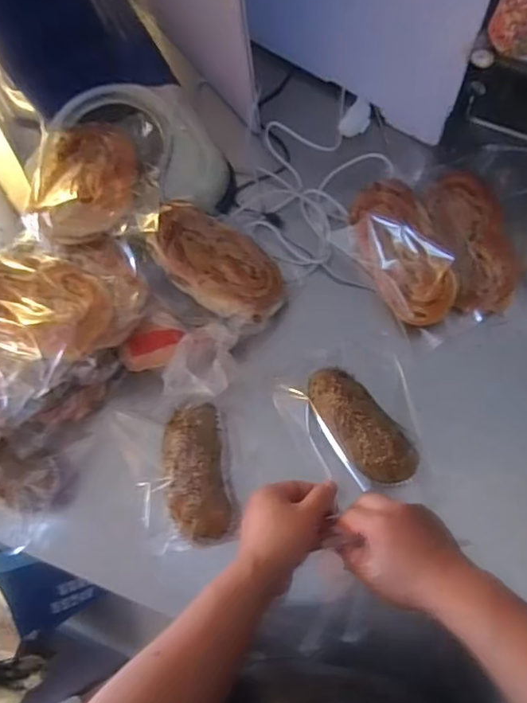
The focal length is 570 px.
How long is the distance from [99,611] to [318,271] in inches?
40.09

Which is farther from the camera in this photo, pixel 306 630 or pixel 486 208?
pixel 486 208

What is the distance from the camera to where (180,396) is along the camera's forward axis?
2.007 ft

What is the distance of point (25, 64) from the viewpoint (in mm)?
717

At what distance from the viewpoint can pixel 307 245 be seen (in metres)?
0.709

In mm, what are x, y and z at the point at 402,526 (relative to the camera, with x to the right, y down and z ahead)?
(119, 151, 471)

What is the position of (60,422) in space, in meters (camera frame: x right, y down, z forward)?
(-0.220, 0.080, 0.654)

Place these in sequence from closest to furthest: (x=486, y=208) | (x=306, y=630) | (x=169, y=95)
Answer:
(x=306, y=630), (x=486, y=208), (x=169, y=95)

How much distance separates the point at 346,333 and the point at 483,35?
33.3 cm

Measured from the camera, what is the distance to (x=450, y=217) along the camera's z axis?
0.664 meters

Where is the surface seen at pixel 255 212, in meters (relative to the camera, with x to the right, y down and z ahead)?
(-0.006, -0.165, 0.720)

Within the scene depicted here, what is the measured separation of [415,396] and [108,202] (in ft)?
1.280

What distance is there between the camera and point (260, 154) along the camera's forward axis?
2.434ft

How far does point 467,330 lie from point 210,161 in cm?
35.8

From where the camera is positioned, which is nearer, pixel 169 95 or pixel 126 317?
pixel 126 317

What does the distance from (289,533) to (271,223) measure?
0.382m

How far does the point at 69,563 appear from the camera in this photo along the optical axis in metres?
0.661

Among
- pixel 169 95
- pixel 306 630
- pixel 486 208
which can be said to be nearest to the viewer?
pixel 306 630

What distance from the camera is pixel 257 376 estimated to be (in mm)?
672

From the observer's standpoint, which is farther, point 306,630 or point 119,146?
point 119,146

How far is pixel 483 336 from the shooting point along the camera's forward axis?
0.630 meters

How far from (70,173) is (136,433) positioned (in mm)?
291

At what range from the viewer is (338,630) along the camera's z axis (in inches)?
22.89
